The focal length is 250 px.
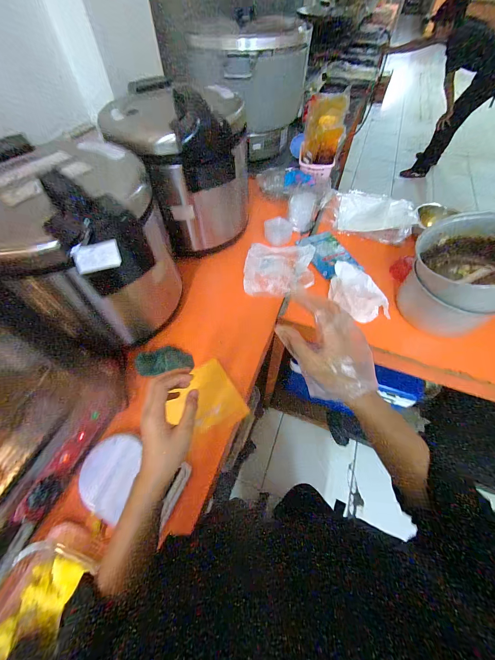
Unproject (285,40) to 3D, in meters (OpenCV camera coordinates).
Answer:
(0.135, -1.031, 0.906)

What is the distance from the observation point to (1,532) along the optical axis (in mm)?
397

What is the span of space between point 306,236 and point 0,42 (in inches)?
37.15

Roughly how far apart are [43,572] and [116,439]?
0.218 meters

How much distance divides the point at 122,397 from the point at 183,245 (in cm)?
47.9

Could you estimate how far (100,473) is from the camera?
501mm

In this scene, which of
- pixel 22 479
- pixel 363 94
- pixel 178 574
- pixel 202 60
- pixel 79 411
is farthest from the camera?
pixel 363 94

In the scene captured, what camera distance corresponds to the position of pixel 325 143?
1.028 m

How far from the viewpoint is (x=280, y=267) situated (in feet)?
2.661

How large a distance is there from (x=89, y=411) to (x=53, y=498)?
15.3cm

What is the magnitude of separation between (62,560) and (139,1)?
1.499 metres

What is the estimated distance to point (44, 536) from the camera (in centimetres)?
44.8

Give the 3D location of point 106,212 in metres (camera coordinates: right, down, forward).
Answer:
(-0.235, -0.196, 0.425)

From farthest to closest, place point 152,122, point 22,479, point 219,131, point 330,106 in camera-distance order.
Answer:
point 330,106, point 152,122, point 219,131, point 22,479

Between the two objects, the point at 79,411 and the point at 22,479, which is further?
the point at 79,411

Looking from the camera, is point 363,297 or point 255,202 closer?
point 363,297

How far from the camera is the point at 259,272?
2.616 ft

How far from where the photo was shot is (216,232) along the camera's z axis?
2.807 ft

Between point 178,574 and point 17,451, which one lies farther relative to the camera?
point 17,451

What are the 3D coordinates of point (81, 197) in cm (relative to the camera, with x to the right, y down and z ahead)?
(-25.7, -20.4, 39.4)

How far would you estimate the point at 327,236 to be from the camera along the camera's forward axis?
2.866 ft

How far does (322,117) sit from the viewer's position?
1.009m

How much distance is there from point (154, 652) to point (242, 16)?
169.8 cm
